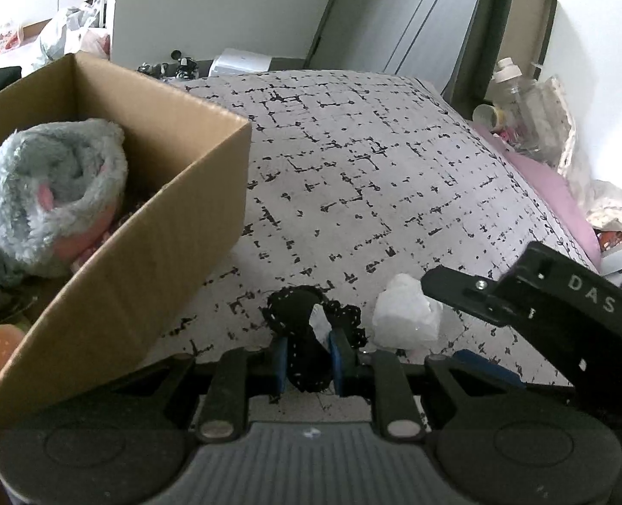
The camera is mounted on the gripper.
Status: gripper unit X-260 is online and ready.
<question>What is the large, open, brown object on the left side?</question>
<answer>A cardboard box</answer>
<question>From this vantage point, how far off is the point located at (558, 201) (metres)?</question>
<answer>0.411 metres</answer>
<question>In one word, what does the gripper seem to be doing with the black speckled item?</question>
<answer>Grasping</answer>
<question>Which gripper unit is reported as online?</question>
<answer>X-260</answer>
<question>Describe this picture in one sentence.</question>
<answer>A black gripper is at a black speckled fabric item on a white surface with a dark crackled pattern, next to an open box with fluffy grey and pink things inside.</answer>
